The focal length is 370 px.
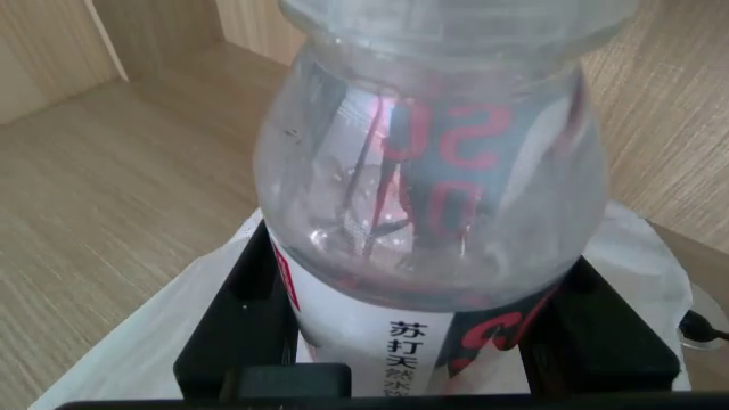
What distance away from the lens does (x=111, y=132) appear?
0.356 meters

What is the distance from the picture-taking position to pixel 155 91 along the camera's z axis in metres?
0.403

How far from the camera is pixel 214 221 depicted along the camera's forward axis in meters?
0.296

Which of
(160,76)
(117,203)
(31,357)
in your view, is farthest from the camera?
(160,76)

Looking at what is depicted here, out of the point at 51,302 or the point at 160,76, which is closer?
the point at 51,302

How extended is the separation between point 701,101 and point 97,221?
1.488 ft

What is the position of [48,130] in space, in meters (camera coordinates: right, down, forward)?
(-0.307, -0.071, 0.353)

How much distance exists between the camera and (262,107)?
1.299 ft

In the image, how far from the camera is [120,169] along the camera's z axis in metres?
0.326

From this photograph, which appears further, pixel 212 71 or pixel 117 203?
pixel 212 71

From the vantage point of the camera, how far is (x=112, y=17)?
389 millimetres

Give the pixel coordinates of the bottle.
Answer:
(433,228)

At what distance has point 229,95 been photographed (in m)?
0.407

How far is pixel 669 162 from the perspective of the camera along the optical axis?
0.286m

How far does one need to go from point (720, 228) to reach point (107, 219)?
494 millimetres

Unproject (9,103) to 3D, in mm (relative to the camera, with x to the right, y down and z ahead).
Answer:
(-353, -100, 362)

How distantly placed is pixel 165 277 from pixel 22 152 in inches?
8.26

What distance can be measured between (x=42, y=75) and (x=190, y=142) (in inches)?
7.08
